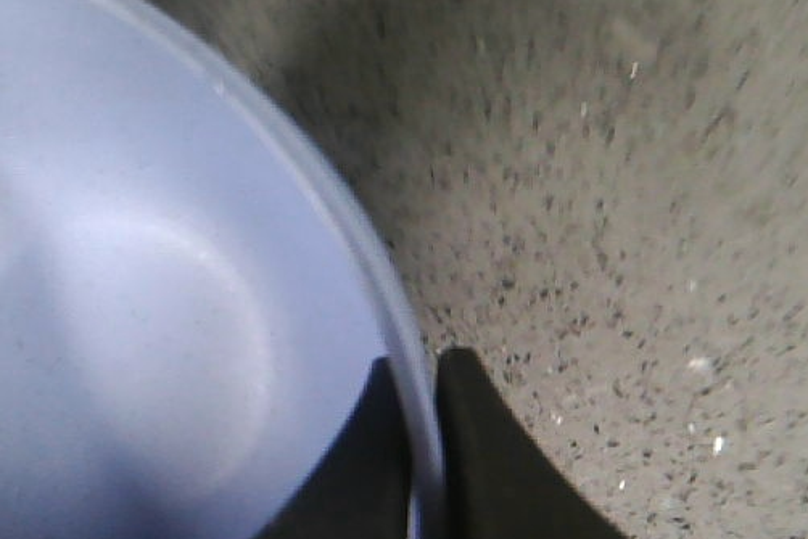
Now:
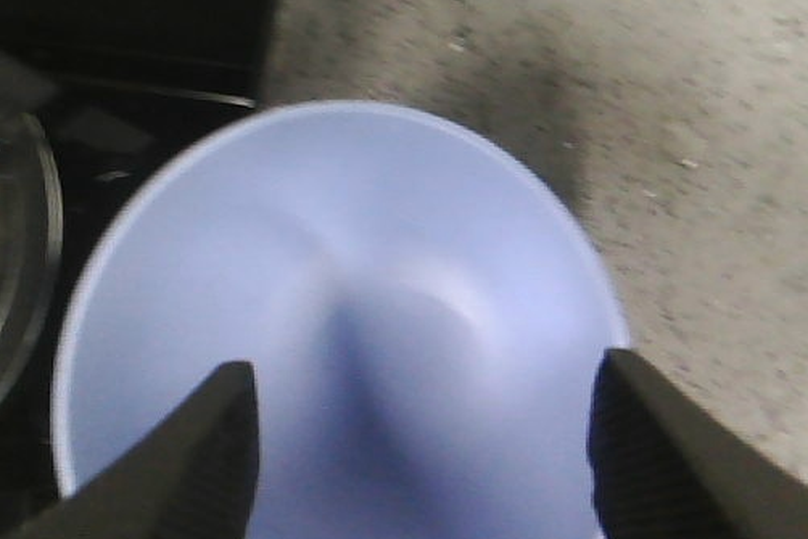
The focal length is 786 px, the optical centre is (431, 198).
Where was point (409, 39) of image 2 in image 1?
out of view
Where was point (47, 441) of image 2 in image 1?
out of view
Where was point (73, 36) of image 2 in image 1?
out of view
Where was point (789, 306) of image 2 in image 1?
[747, 242]
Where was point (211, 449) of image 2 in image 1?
on the gripper
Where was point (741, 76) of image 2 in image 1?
out of view
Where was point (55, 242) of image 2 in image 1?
out of view
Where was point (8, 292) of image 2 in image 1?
out of view
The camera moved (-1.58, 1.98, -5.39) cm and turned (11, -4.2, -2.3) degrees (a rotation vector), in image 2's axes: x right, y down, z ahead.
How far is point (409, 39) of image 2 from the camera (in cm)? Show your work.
Match in image 1: out of view, so can't triangulate
Depth by eye: about 29.2 cm
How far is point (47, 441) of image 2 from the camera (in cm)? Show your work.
Match in image 1: out of view, so can't triangulate
Depth by eye: about 28.0 cm
